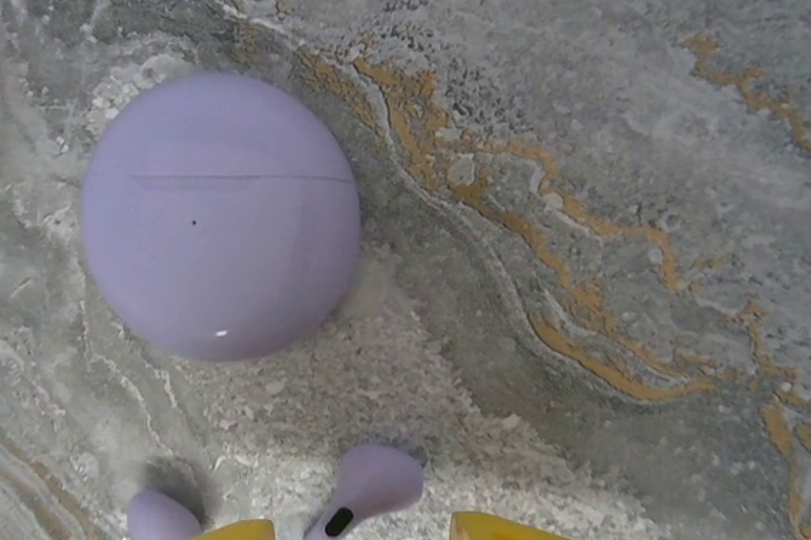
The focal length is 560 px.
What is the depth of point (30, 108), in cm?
11.2
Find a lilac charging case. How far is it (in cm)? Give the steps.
Location: (223, 220)
Opposite edges: (220, 73), (220, 359)
Size in pixels = 359 - 73 = 286 px
Actual size: about 4.7 cm
Depth = focal length * actual size / size in pixels = 560 * 4.7 / 286 = 9.2 cm
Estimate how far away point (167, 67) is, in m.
0.11
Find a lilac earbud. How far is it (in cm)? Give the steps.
Location: (160, 523)
Opposite edges: (129, 527), (185, 508)
Size in pixels = sqrt((185 - 129)^2 + (527 - 508)^2) = 59 px
Actual size: about 1.2 cm
Depth = focal length * actual size / size in pixels = 560 * 1.2 / 59 = 11.4 cm
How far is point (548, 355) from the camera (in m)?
0.10
